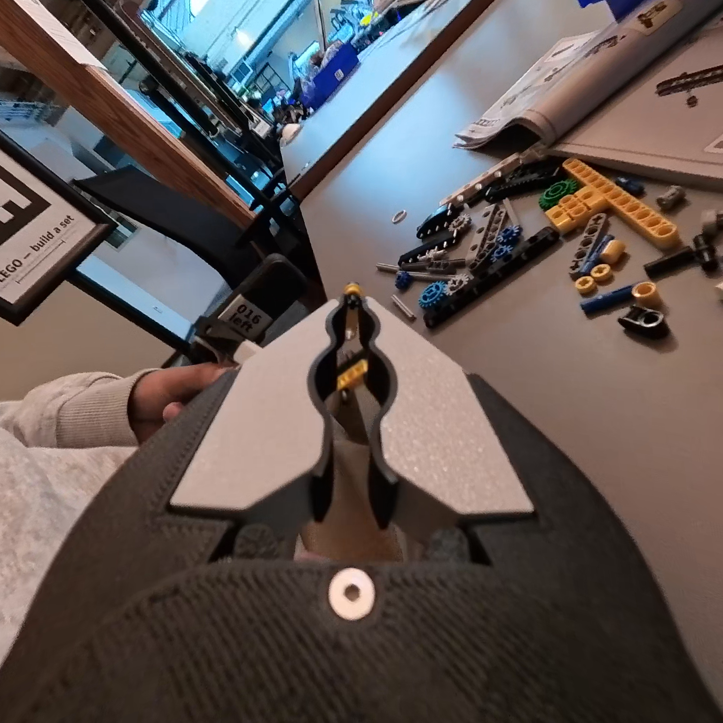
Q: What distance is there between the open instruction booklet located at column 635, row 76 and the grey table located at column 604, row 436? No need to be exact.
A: 24 cm.
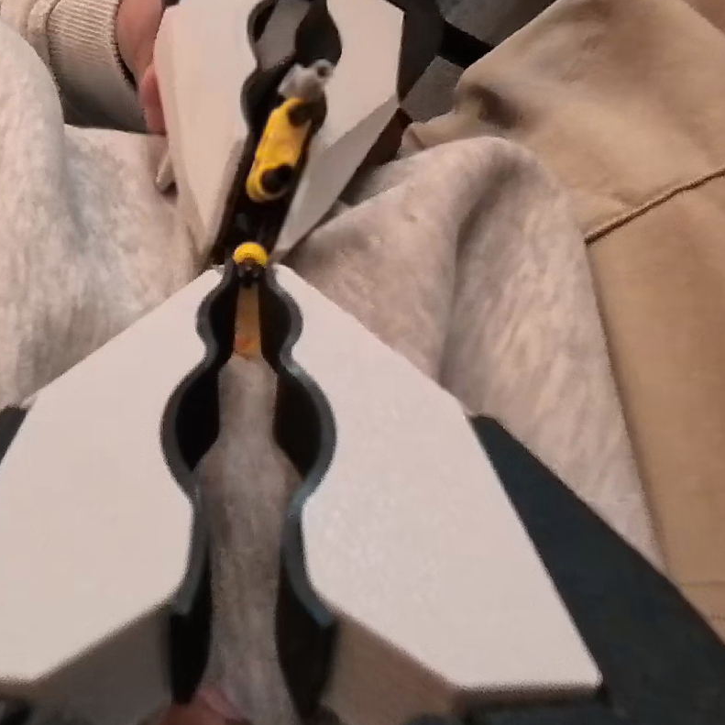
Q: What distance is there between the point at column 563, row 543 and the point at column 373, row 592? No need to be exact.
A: 2 cm.
